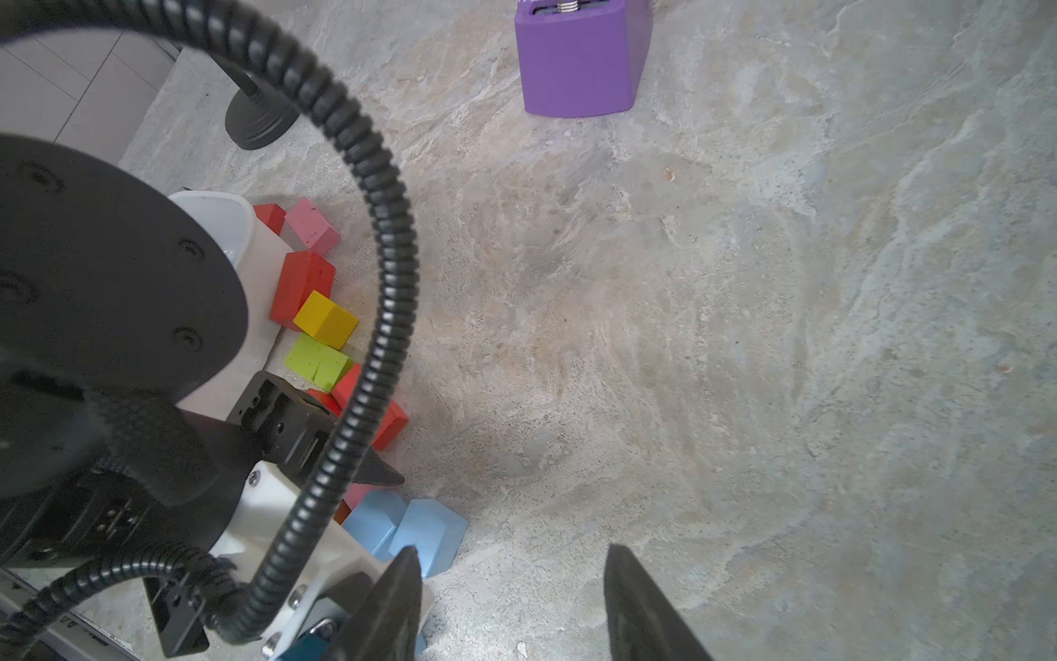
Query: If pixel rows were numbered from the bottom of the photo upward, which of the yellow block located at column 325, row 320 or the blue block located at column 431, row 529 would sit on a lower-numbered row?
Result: the blue block
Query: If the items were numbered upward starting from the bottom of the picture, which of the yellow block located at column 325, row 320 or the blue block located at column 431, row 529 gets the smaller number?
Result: the blue block
